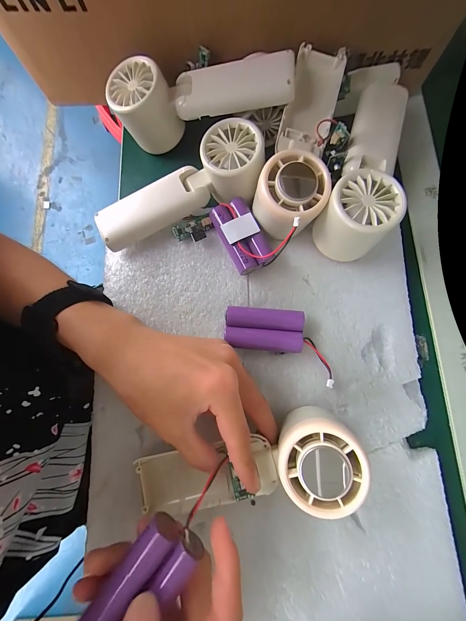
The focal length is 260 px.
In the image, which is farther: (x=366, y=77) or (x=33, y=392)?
(x=366, y=77)

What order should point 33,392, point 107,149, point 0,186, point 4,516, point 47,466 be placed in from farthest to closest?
point 107,149, point 0,186, point 47,466, point 33,392, point 4,516

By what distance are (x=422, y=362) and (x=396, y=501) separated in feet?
0.382

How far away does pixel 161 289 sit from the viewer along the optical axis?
0.239 m

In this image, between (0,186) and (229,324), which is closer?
(229,324)

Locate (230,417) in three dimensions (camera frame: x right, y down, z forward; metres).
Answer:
(-0.002, 0.068, 0.162)

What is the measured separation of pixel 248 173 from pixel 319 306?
131 millimetres

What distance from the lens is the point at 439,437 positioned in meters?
0.221

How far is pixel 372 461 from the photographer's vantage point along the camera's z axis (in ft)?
0.677

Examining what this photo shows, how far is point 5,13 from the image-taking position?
208mm

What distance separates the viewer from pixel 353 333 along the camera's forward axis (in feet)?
0.753

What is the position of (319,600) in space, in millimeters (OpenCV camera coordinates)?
(63, 213, 187)

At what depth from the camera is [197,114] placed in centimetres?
22.9

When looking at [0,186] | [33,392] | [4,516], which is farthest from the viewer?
[0,186]

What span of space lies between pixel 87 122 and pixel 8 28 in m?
1.211

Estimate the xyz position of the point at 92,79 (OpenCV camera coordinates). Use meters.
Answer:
(-0.143, -0.236, 0.261)

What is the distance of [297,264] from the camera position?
241mm

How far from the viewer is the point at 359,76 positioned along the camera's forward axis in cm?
24.6

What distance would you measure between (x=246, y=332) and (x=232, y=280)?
0.171ft

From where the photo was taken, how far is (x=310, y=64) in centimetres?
23.5

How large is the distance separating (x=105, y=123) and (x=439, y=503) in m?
1.428

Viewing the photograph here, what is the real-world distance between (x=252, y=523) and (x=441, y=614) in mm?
149

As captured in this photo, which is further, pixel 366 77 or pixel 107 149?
pixel 107 149
